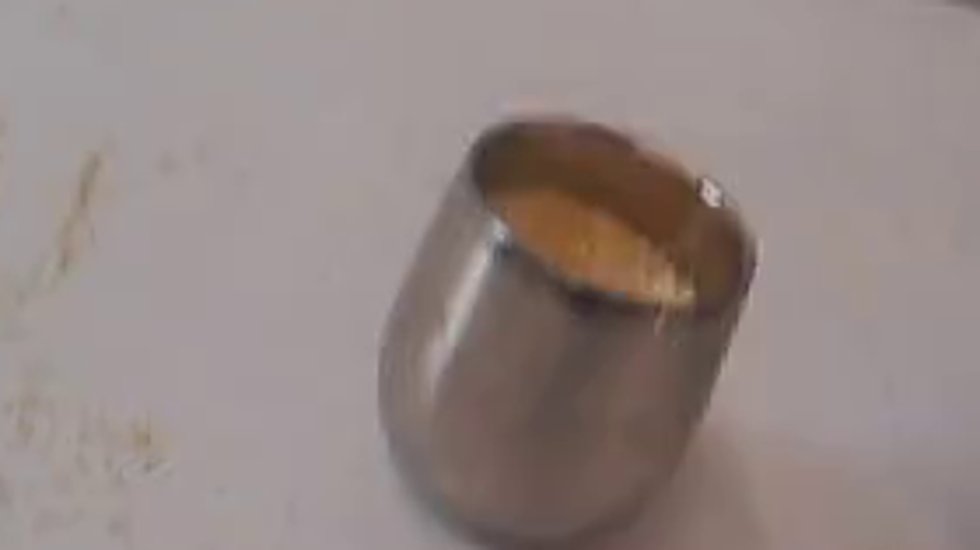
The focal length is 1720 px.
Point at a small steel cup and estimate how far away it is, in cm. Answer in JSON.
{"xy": [547, 390], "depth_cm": 34.8}
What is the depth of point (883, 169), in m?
0.605
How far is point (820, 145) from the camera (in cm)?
60.2
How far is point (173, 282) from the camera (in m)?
0.413
